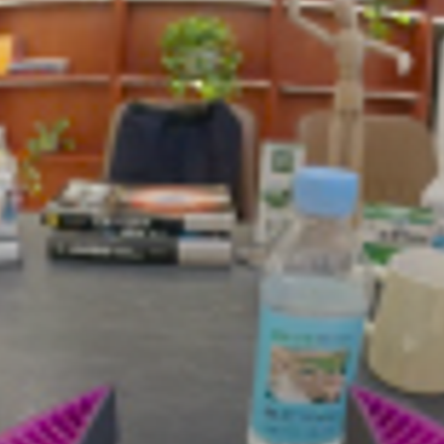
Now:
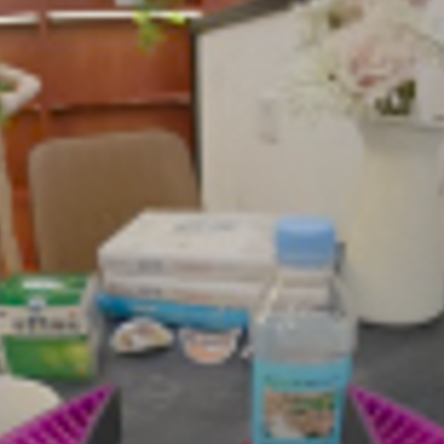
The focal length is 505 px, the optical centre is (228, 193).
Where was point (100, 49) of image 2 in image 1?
hidden
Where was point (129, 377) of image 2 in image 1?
out of view
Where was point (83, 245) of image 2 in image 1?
hidden
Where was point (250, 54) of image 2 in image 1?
out of view
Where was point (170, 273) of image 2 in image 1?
out of view
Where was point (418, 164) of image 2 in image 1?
out of view
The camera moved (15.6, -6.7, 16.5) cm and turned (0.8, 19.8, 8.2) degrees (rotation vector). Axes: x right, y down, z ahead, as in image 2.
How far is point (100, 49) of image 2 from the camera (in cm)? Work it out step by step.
Match in image 1: hidden, so can't triangulate
Depth ≈ 237.9 cm
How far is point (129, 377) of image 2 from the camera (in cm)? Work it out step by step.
Match in image 1: out of view, so can't triangulate
Depth ≈ 40.6 cm
